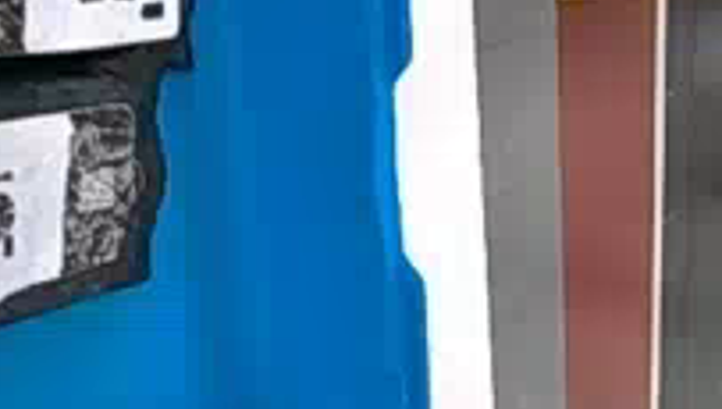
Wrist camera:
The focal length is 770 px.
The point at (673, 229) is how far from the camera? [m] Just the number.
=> 3.430
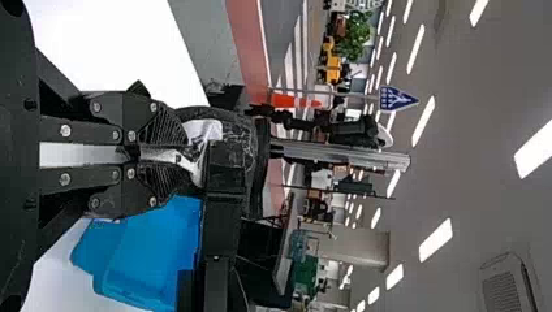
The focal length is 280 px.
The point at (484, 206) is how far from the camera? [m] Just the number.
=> 3.025
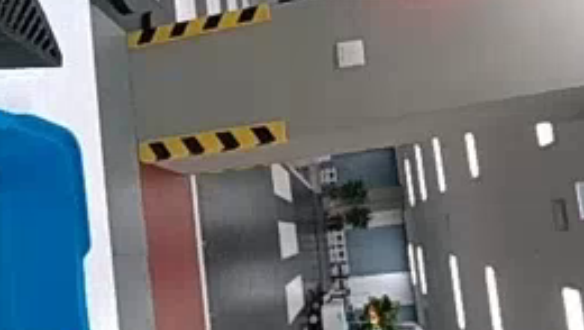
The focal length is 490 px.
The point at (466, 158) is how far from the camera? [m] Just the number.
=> 6.891
